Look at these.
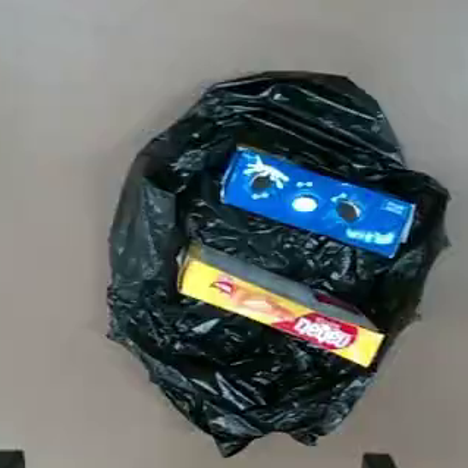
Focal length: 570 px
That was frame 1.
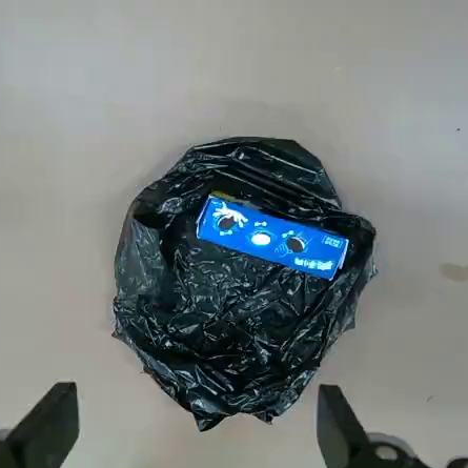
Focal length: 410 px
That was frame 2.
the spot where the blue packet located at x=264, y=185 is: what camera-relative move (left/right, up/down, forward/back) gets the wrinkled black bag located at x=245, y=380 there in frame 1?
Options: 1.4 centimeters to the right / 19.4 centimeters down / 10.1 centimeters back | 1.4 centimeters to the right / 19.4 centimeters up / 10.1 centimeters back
1.4 centimeters to the right / 19.4 centimeters up / 10.1 centimeters back
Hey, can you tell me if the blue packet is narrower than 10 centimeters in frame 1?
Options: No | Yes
Yes
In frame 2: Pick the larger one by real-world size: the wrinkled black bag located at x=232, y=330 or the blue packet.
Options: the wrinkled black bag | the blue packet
the wrinkled black bag
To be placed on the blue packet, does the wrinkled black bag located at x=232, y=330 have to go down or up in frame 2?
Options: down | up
up
